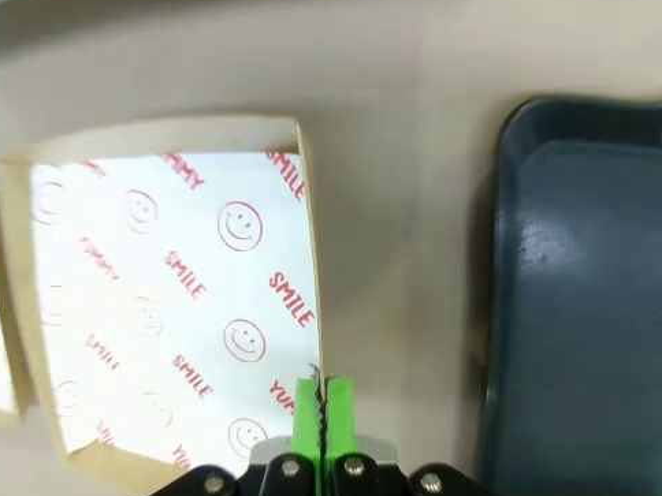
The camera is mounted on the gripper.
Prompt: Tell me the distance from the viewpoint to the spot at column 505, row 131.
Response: 8.0 inches

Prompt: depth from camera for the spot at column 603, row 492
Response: 9.8 inches

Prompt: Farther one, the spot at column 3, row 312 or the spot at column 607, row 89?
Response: the spot at column 3, row 312

